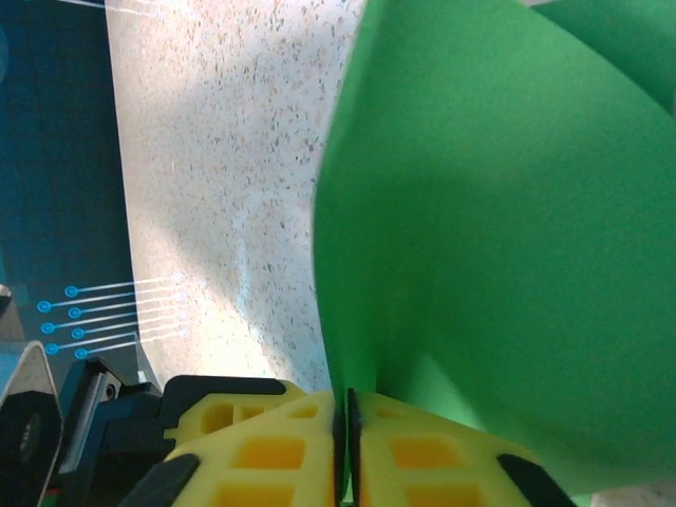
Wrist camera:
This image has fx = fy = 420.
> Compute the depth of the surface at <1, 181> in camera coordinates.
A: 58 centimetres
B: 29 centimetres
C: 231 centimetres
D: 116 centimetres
A
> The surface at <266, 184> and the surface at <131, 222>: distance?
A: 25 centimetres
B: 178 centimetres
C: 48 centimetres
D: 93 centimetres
C
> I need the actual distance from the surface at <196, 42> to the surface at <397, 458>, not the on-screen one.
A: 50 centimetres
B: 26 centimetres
B
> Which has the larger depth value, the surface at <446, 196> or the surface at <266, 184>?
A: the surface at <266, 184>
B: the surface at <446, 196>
A
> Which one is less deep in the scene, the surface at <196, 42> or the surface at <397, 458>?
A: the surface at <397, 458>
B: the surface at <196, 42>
A
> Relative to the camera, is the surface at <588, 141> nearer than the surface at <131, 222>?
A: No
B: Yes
B
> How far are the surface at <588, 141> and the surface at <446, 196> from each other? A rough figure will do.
3 centimetres
